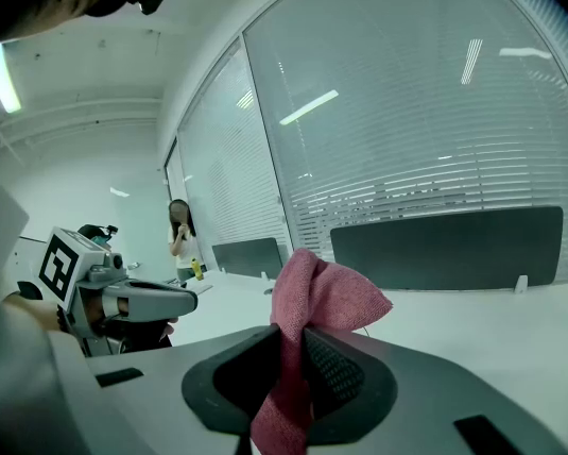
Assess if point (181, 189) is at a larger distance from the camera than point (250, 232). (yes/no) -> yes
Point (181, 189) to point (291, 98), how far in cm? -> 176.8 cm
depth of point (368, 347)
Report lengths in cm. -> 5.9 cm
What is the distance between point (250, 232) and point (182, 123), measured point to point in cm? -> 152.1 cm
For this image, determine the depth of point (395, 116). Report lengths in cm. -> 39.9 cm
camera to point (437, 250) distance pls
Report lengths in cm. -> 35.4 cm
